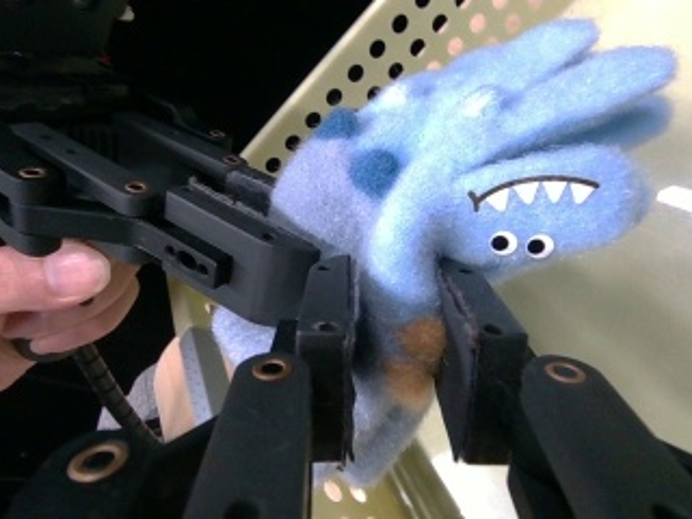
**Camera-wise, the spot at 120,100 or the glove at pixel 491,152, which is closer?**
The glove at pixel 491,152, by the look of it.

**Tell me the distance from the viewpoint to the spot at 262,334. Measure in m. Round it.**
The depth is 0.12 m.

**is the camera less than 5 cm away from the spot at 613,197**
No.

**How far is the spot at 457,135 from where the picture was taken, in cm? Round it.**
It's roughly 10 cm from the lens.

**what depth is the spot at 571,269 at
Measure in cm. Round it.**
19 cm or so.

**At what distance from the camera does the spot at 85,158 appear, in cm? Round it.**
The depth is 12 cm.

